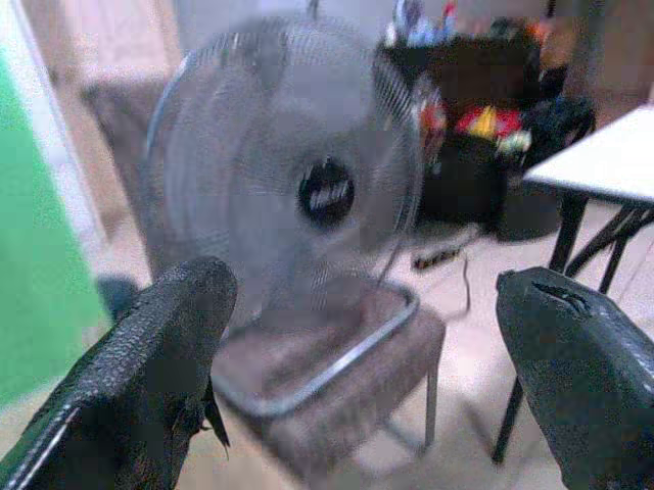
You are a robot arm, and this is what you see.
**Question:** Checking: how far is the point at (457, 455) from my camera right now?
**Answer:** 86.2 centimetres.

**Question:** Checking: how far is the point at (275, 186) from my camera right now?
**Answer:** 49.6 centimetres.

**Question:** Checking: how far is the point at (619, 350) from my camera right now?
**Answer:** 6.6 centimetres.

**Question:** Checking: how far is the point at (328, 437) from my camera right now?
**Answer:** 58.3 centimetres.

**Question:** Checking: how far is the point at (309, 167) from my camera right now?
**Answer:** 50.3 centimetres.

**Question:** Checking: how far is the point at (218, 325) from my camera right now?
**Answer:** 8.9 centimetres.

